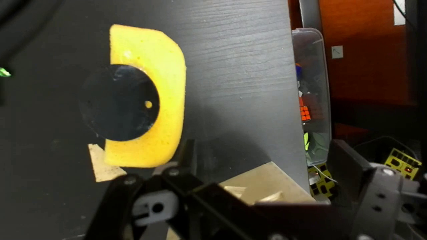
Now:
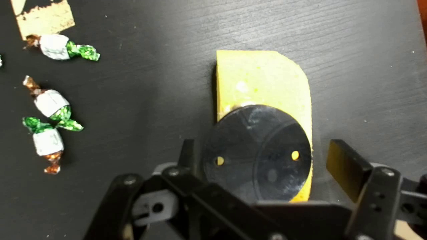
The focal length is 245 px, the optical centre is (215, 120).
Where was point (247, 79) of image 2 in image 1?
[132, 49]
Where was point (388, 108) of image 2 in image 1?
[260, 90]
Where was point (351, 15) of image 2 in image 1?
[237, 13]
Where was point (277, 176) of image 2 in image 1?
[133, 117]
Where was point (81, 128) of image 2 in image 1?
[7, 75]
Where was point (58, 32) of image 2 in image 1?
out of view
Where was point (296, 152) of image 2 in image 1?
[149, 103]
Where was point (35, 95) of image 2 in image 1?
out of view
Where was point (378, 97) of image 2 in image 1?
[253, 80]
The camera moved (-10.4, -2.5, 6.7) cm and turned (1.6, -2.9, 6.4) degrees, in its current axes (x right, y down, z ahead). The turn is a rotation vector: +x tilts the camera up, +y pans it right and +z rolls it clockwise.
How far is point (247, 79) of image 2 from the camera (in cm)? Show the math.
Match in image 1: (132, 49)
Lens distortion: small
Corrected for the turn = (132, 49) rotated by (-1.6, 2.9, -6.4) degrees = (139, 66)
Shift in x = 139 - 247 = -108 px
Pixels from centre = 139 - 215 = -76 px
Depth = (focal length × move right - pixels from centre × move ahead) / shift = (245 × (-10.4) - (-76) × 6.7) / (-108) = (-2548 - (-509.2)) / (-108) = -2038.8 / (-108) = 18.9 cm
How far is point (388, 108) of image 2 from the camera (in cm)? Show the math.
Match in image 1: (260, 90)
Lens distortion: small
Corrected for the turn = (260, 90) rotated by (-1.6, 2.9, -6.4) degrees = (269, 91)
Shift in x = 269 - 388 = -119 px
Pixels from centre = 269 - 215 = 54 px
Depth = (focal length × move right - pixels from centre × move ahead) / shift = (245 × (-10.4) - 54 × 6.7) / (-119) = (-2548 - 361.8) / (-119) = -2909.8 / (-119) = 24.5 cm
